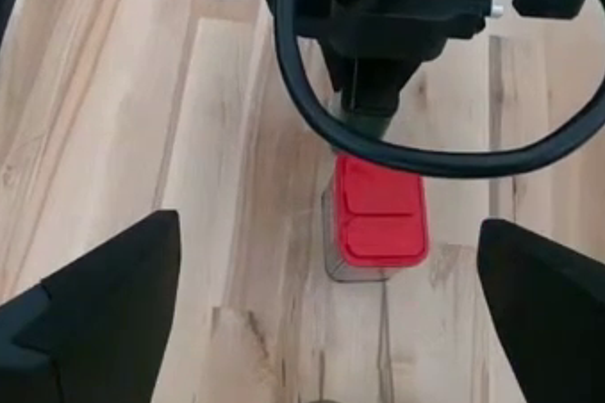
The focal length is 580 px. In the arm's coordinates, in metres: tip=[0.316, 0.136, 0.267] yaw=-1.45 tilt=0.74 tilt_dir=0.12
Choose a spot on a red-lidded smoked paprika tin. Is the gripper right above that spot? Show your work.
Red-lidded smoked paprika tin: at (373, 197)
Going straight down, the gripper lands at: (292, 331)
Offset right in the image ≈ 0.042 m
Offset up in the image ≈ 0.064 m
Image right, in the arm's axes = (cos(yaw), sin(yaw)) = (cos(-1.45), sin(-1.45)) = (0.121, -0.993)
Image up, in the arm's axes = (-sin(yaw), cos(yaw)) = (0.993, 0.121)
Move = offset right × image right + offset up × image up = 0.042 × (0.121, -0.993) + 0.064 × (0.993, 0.121) = (0.069, -0.034) m
Target = tip + move = (0.316, 0.136) + (0.069, -0.034) = (0.385, 0.102) m
Length of the move = √(0.069² + (-0.034)²) = 0.077 m
Lined up (within 0.02 m)? 0.077 ≥ 0.02, so no
